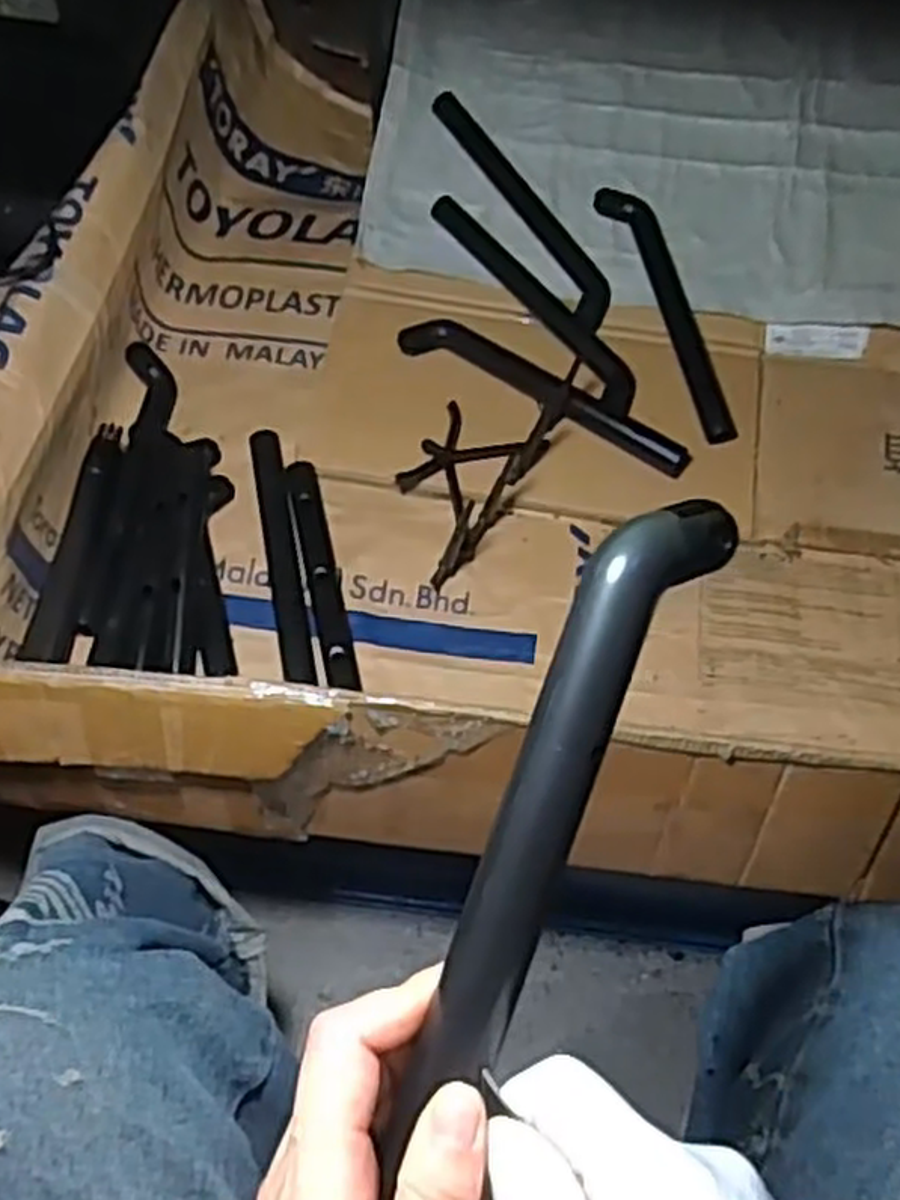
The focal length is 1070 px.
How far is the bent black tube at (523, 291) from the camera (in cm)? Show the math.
Opposite edges: (443, 196), (631, 406)
True size ≈ 23.0 cm
Size in pixels = √((631 − 443)² + (406 − 196)²) = 282 px
Distance = focal length × true size / size in pixels = 1070 × 23.0 / 282 = 87.3 cm
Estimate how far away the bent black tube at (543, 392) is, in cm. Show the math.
Opposite edges: (404, 329), (690, 461)
True size ≈ 24.4 cm
Size in pixels = √((690 − 404)² + (461 − 329)²) = 315 px
Distance = focal length × true size / size in pixels = 1070 × 24.4 / 315 = 82.9 cm
